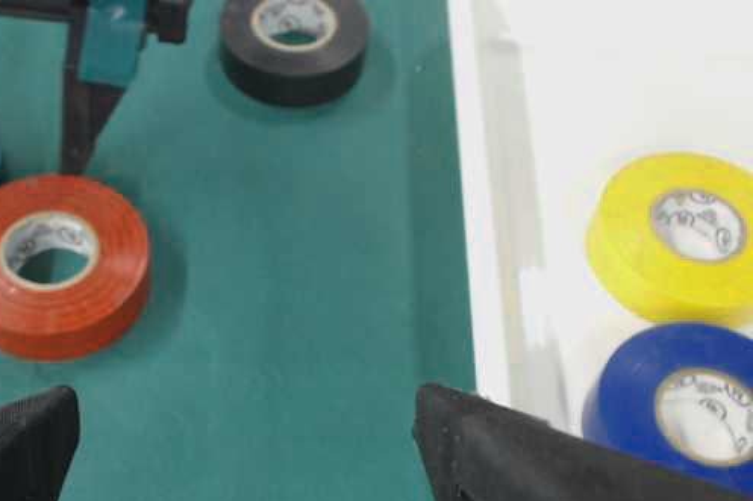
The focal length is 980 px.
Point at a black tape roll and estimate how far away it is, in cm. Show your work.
Location: (290, 52)
Edge pixels: (221, 52), (364, 52)
Size in the image = 364 − 221 = 143 px
Real size ≈ 6.0 cm
Depth = focal length × real size ÷ size in the image = 980 × 6.0 ÷ 143 = 41.1 cm
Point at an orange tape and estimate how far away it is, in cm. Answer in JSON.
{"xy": [34, 321], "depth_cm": 34.1}
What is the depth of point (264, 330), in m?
0.36
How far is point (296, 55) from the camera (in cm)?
41.3
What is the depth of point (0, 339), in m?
0.35
